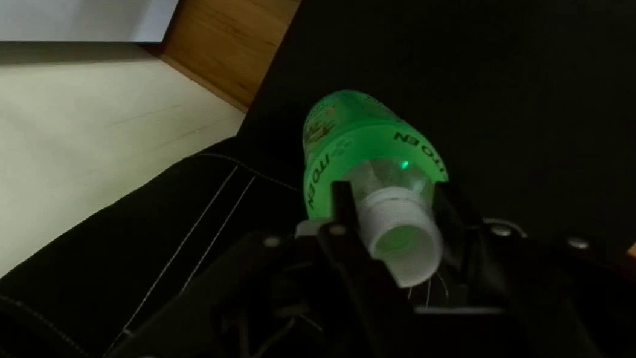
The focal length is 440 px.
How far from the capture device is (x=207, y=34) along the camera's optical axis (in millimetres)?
1125

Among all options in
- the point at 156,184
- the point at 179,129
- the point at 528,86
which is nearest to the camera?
the point at 156,184

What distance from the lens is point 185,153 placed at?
81.5cm

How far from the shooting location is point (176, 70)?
3.792 feet

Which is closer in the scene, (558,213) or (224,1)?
(558,213)

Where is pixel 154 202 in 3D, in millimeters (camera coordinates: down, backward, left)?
(23, -440, 163)

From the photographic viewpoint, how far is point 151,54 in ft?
3.826

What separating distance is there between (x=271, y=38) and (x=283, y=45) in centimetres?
47.9

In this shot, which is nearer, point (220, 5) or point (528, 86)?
point (528, 86)

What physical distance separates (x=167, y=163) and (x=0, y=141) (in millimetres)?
242

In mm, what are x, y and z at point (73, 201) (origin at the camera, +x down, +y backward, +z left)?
(28, -563, 313)

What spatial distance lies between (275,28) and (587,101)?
733 millimetres

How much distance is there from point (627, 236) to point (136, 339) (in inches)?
26.46

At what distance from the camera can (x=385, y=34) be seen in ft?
1.949

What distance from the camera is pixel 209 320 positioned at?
0.091 m

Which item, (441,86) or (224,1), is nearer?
(441,86)

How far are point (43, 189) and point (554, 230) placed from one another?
0.673 meters

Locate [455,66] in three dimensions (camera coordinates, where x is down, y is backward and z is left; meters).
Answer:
(-0.149, -0.584, -0.180)

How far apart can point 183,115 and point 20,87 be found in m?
0.309

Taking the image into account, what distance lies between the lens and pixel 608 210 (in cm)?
58.9

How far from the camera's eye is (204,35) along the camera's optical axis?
112.8 cm

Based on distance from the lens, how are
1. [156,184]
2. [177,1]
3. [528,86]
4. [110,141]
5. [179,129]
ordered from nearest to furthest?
[156,184], [528,86], [110,141], [179,129], [177,1]

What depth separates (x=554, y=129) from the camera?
22.67 inches
